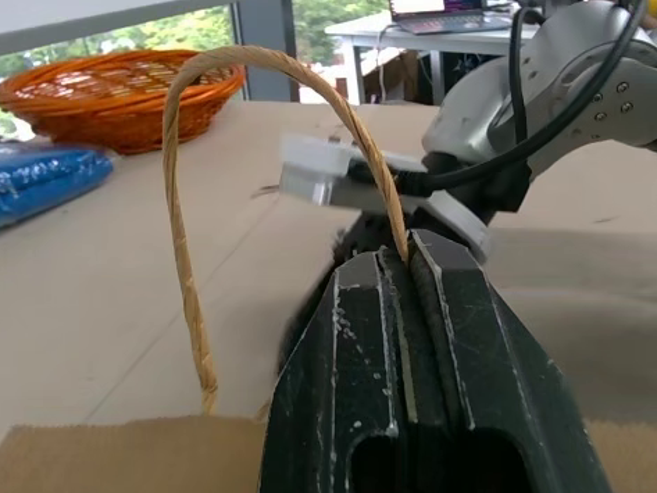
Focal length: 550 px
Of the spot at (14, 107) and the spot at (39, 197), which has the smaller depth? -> the spot at (39, 197)
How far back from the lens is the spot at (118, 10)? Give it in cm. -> 92.6 centimeters
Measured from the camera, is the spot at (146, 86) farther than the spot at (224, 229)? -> yes
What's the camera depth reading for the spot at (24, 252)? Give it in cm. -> 43.7 centimeters
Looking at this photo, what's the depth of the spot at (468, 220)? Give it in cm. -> 24.9 centimeters
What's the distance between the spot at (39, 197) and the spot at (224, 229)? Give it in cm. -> 16.9 centimeters
